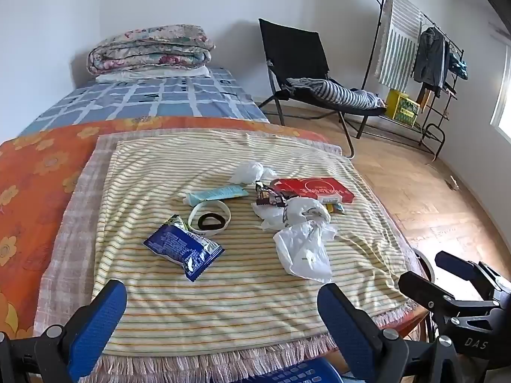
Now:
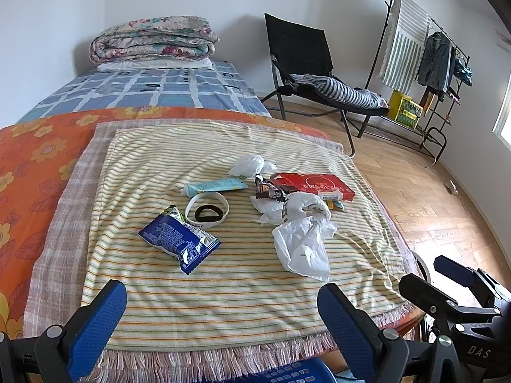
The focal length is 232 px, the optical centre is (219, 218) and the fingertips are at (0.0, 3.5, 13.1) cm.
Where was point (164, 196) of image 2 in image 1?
[167, 206]
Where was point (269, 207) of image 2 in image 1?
[270, 213]
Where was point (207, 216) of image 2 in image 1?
[210, 224]
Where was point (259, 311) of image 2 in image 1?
[264, 314]
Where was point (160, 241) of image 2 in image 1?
[165, 250]
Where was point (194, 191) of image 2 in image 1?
[197, 200]
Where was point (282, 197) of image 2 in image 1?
[282, 203]
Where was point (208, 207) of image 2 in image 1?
[210, 215]
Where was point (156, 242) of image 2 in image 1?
[161, 251]
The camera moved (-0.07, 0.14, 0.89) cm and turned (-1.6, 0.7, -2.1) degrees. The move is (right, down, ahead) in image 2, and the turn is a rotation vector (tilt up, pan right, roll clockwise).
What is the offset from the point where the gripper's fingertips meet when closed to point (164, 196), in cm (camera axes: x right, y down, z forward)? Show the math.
Same point in image 1: (167, 206)
Lens distortion: small
With the camera's turn undone = (167, 206) rotated by (1.6, -0.7, 2.1) degrees = (165, 197)
Parallax in x = 165 - 164 = 1 px, too small to triangulate
Depth ≈ 34.3 cm
Right of the camera ≈ -8.4 cm
Down from the camera ≈ -3.3 cm
From the fingertips = (right, down, depth) - fingertips = (-8.4, -3.3, 34.3) - (0.0, 3.5, 13.1) = (-8.4, -6.8, 21.2) cm
Between the fingers? no
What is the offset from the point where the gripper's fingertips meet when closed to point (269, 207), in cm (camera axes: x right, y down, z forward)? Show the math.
Same point in image 1: (270, 213)
Lens distortion: small
With the camera's turn undone = (270, 213) rotated by (1.6, -0.7, 2.1) degrees = (267, 208)
Parallax in x = 267 - 269 = -2 px, too small to triangulate
Depth ≈ 33.6 cm
Right of the camera ≈ 7.4 cm
Down from the camera ≈ -1.6 cm
From the fingertips = (right, down, depth) - fingertips = (7.4, -1.6, 33.6) - (0.0, 3.5, 13.1) = (7.4, -5.1, 20.5) cm
Between the fingers? no
